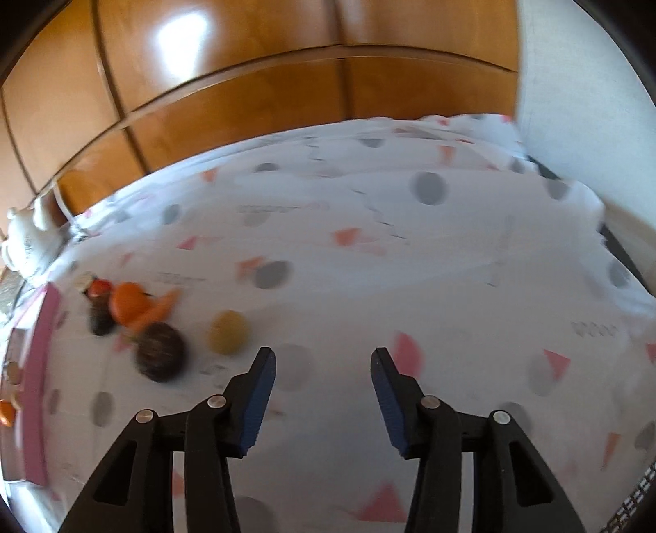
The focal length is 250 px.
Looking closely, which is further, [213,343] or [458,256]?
[458,256]

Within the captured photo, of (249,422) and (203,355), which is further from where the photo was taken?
(203,355)

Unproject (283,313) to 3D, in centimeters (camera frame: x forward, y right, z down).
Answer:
(16.7, -2.6, 1.8)

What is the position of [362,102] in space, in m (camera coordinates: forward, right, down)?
(0.332, 0.066, -0.303)

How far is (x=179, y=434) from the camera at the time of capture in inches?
2.45

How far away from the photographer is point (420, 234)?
19.8cm

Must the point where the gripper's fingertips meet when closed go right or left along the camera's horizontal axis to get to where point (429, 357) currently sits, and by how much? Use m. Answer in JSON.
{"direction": "right", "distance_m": 0.061}

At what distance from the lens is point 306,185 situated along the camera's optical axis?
9.99 inches

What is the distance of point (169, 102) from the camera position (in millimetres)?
275

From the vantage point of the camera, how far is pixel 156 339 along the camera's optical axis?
0.141 m

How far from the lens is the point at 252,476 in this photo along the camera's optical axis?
0.101 m

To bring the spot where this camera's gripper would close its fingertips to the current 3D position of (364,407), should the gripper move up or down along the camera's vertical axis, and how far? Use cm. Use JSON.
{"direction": "down", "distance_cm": 2.8}

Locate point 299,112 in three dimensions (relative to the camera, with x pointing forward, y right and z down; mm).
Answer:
(338, -37, -282)

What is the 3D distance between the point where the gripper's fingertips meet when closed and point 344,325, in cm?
3.1

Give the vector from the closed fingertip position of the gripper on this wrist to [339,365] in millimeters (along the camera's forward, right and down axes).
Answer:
(10, 9, 9)

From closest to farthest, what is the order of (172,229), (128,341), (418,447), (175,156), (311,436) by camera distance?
(418,447) < (311,436) < (128,341) < (172,229) < (175,156)

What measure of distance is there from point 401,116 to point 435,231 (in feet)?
0.970

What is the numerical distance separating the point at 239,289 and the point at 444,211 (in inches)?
7.31

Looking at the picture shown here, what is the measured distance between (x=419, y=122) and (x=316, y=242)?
0.298 meters

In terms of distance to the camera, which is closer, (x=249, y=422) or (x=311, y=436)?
(x=249, y=422)

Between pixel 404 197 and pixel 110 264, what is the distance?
1.178 ft

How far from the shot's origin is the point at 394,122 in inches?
13.31

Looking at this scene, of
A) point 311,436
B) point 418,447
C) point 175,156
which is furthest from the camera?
point 175,156

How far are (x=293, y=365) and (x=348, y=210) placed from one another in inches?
6.08

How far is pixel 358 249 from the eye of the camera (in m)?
0.195

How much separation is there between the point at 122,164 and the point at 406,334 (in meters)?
0.542

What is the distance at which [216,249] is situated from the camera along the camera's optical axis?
0.736 feet
